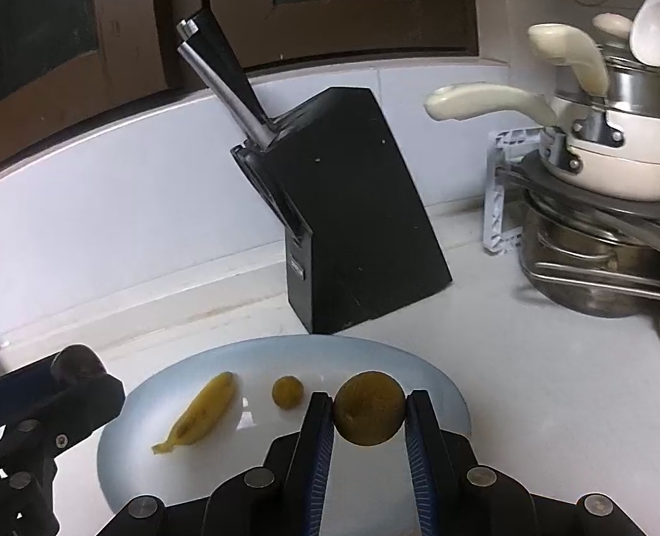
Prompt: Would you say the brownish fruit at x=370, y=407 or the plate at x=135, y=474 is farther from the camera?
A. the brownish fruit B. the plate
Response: B. the plate

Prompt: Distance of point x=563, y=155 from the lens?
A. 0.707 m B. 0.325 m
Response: B. 0.325 m

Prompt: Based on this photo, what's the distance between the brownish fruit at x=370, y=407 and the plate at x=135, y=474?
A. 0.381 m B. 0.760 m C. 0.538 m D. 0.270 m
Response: D. 0.270 m

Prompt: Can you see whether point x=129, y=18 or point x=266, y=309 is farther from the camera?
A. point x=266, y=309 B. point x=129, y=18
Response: A. point x=266, y=309

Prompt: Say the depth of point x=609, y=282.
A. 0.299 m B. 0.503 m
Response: A. 0.299 m

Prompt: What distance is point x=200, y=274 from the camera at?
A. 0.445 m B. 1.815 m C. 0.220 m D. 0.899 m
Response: A. 0.445 m

